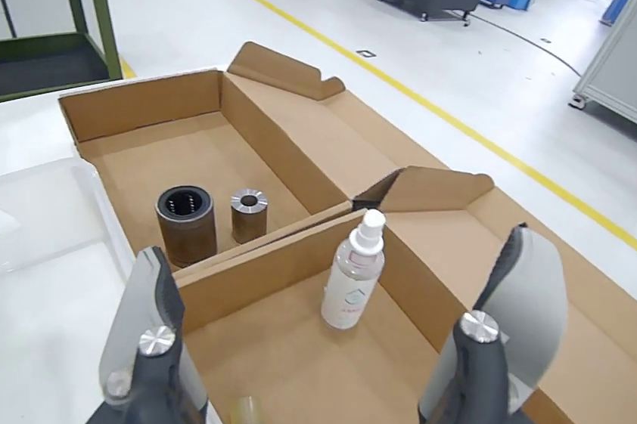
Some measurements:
Measured against the small silver cylinder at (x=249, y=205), the cardboard box at (x=632, y=407) falls to the right in the image.
If the bottle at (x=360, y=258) were picked up and set down at the small silver cylinder, it would have traveled across the image to the left.
The way the cardboard box at (x=632, y=407) must go, vertically in the frame, to land at the small silver cylinder is up.
In image terms, the vertical direction the cardboard box at (x=632, y=407) must move to reach the bottle is up.
